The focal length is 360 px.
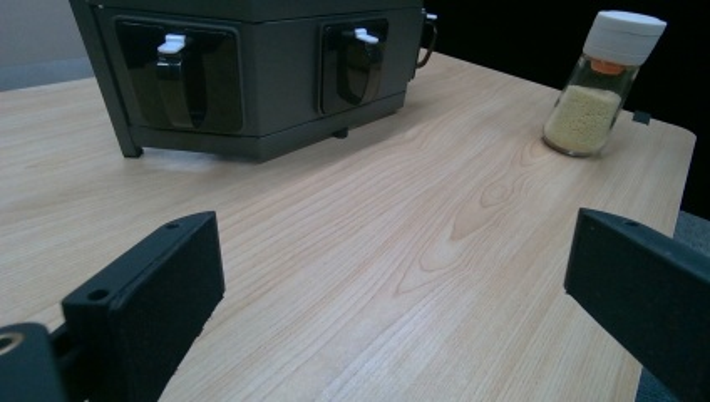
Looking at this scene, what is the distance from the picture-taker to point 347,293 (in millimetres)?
254

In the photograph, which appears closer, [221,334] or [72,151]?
[221,334]

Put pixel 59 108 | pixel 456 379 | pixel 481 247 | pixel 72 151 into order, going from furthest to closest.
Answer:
1. pixel 59 108
2. pixel 72 151
3. pixel 481 247
4. pixel 456 379

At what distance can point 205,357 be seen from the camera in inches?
8.08

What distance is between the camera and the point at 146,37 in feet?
0.96

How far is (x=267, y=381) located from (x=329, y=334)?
0.04m

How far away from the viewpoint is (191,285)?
81mm

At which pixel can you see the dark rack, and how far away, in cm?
(252,76), 32.1 cm

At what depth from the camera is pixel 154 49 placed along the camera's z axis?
0.30 m

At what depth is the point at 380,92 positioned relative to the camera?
47.4 centimetres

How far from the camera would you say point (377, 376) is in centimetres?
20.7

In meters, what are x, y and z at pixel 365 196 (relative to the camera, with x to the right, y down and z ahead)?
(0.010, -0.005, 0.356)

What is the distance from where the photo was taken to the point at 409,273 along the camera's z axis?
27.6 centimetres

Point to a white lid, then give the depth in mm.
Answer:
(623, 37), 379 mm

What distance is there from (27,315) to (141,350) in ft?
0.73

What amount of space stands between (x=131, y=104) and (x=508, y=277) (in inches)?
14.25

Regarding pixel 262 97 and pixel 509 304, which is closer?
pixel 509 304

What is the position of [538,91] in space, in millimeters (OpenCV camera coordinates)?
(366, -221, 724)

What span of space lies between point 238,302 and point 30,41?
169.5 cm
